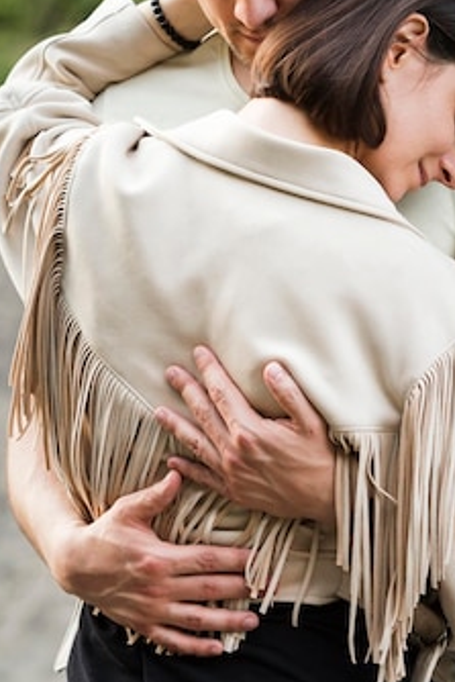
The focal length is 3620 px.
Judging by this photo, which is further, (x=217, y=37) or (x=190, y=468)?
(x=217, y=37)

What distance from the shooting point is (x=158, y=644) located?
3.28 m

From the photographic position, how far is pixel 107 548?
3.30 meters

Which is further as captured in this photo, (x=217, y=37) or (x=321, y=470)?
(x=217, y=37)

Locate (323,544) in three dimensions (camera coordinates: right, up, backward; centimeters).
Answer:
(9, -18, -324)

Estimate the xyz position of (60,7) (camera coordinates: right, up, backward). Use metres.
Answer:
(-0.47, 0.93, -10.14)

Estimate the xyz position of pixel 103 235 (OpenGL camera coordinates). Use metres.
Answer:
(-0.11, 0.09, -3.24)

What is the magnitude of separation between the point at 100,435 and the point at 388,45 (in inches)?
17.8

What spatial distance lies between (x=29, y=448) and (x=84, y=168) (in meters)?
0.56

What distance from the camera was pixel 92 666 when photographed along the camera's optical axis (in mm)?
3455

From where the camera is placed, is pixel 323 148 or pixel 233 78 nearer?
pixel 323 148

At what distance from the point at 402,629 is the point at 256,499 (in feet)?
0.57

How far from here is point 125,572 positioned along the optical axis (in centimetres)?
329

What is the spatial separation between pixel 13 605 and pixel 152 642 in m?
5.14

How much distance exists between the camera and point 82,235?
326 centimetres

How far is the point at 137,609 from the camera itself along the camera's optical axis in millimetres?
3270

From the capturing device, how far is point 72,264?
330 centimetres

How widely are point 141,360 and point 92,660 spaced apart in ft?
1.23

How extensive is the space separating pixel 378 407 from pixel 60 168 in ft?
1.41

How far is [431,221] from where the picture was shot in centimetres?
355

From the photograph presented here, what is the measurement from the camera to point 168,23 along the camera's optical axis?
3768 mm
